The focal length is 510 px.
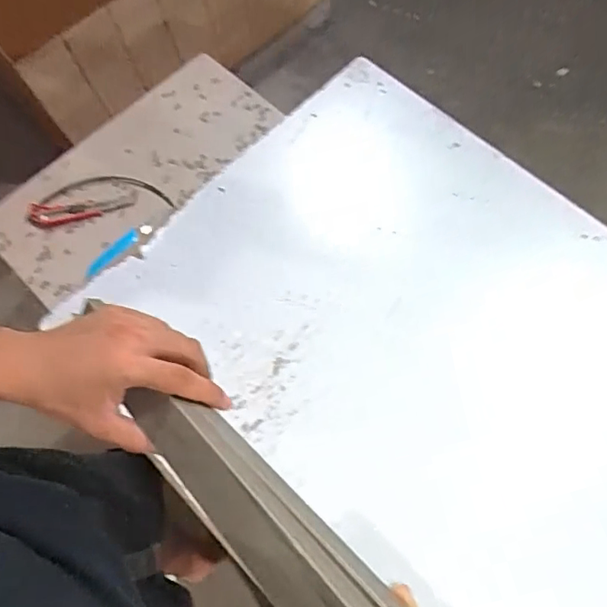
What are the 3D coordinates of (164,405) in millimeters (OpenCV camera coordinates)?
(-106, 77, 386)

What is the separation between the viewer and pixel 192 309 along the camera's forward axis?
0.748m

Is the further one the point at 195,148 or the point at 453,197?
the point at 195,148

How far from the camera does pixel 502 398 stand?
2.403 feet

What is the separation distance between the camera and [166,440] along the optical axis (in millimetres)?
398

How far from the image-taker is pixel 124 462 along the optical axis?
65.6 centimetres

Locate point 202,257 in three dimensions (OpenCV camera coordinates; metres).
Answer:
(-0.155, -0.070, 0.780)

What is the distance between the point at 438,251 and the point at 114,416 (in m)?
0.566

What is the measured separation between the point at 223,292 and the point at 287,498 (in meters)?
0.460

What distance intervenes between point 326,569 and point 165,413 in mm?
165

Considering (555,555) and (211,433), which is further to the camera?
(555,555)

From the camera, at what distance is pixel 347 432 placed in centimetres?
68.8

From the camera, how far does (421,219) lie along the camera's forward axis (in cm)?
81.1

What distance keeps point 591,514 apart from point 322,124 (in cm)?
71.6

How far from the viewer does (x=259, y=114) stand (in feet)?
3.560

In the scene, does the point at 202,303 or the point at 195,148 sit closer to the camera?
the point at 202,303

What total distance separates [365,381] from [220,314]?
0.757ft

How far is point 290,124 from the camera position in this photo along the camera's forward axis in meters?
0.862

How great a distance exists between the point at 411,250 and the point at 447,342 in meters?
0.152

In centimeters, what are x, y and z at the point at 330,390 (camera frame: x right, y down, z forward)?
(3.8, 12.0, 69.7)

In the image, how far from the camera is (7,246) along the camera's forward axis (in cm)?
96.9

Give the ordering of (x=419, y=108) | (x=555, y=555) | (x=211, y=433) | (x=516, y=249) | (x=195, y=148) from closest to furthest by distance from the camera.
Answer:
(x=211, y=433) → (x=555, y=555) → (x=516, y=249) → (x=419, y=108) → (x=195, y=148)

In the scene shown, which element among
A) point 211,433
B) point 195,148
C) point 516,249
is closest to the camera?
point 211,433
